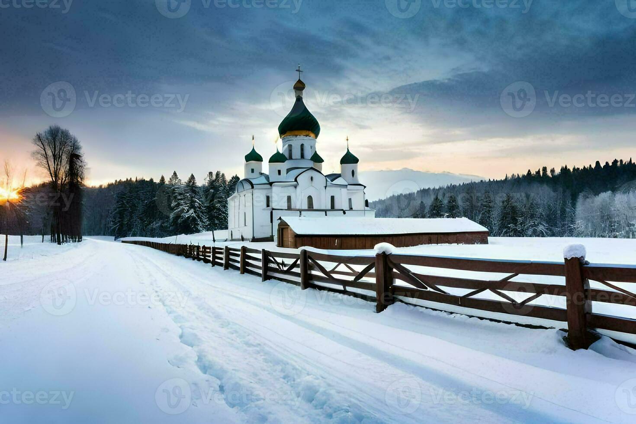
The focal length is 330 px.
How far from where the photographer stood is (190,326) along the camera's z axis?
5785mm

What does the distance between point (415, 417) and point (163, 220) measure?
265ft

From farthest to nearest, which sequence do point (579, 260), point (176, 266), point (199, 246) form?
1. point (199, 246)
2. point (176, 266)
3. point (579, 260)

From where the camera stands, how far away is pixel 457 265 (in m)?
5.16

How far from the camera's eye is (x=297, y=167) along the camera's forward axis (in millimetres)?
43469

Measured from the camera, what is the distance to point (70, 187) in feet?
130

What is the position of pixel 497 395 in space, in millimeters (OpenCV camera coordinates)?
(1803, 1842, 3270)

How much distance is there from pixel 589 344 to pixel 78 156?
161 ft

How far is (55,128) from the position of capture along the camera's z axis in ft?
123

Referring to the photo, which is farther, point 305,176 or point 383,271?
point 305,176

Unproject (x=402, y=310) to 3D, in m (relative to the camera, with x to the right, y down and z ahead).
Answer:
(1.54, 1.80, 5.92)

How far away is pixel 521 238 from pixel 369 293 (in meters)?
41.3

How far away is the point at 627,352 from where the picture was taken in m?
3.71

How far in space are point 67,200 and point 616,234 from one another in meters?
81.3

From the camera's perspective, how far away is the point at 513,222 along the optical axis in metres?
57.0

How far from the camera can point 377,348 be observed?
180 inches

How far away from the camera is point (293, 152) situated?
4450cm

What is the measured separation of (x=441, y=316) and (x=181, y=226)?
60.8m

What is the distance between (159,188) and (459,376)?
3338 inches

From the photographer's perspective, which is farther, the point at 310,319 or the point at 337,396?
the point at 310,319

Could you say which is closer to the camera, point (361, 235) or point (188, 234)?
point (361, 235)

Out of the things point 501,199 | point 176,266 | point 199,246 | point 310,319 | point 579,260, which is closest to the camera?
point 579,260

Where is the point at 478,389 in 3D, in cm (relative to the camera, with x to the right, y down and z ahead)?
(168, 185, 341)
